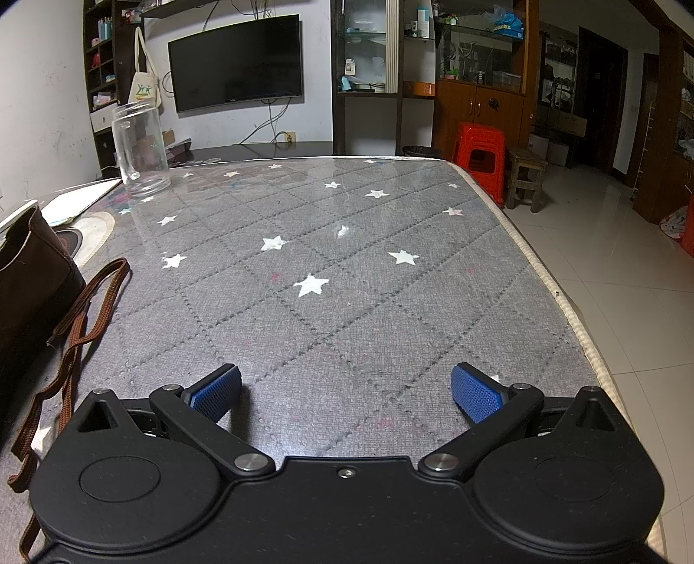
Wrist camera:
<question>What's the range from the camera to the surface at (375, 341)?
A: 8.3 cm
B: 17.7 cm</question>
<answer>B</answer>
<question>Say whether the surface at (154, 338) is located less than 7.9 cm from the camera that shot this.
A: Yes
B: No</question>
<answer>B</answer>
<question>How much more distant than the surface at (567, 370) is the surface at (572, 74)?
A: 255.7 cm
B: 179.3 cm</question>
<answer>A</answer>
